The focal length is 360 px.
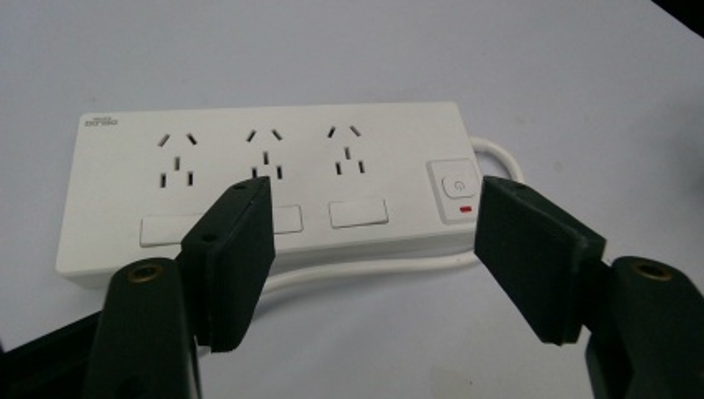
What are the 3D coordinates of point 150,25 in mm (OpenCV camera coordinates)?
(-136, -117, 241)

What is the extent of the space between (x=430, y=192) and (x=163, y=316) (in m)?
0.155

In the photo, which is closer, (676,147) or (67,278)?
(67,278)

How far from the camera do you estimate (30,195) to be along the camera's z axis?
187 millimetres

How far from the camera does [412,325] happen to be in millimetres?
187

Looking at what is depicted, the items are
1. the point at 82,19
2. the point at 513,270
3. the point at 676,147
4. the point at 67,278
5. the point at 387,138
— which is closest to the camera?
the point at 513,270

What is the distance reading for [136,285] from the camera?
0.222ft

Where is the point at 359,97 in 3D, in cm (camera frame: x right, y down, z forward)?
(0.5, -6.9, 24.4)

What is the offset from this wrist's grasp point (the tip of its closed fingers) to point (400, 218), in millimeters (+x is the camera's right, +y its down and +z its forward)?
(15, 8, 74)

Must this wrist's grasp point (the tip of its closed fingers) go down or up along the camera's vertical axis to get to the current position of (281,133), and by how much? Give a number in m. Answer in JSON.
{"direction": "up", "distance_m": 0.038}

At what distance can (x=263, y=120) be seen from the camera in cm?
19.7

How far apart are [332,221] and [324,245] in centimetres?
1.2

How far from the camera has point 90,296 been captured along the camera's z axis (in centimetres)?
17.2

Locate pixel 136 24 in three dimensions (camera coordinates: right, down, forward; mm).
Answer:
(-145, -118, 241)

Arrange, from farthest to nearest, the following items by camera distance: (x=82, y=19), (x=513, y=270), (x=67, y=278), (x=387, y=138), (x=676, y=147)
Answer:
(x=676, y=147)
(x=82, y=19)
(x=387, y=138)
(x=67, y=278)
(x=513, y=270)

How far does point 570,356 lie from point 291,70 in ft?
0.788

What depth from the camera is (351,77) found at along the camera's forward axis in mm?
249

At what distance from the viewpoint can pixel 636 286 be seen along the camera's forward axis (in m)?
0.065

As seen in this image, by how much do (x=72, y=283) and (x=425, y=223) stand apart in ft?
0.579

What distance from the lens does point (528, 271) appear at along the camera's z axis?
3.37 inches

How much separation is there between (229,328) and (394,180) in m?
0.133

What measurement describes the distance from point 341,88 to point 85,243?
0.554 feet

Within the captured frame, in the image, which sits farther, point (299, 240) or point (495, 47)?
point (495, 47)

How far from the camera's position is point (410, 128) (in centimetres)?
21.0

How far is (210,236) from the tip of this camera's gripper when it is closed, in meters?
0.054

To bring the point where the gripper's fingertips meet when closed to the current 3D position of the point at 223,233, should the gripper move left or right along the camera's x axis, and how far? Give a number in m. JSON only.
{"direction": "left", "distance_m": 0.037}

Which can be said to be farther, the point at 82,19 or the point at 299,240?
the point at 82,19
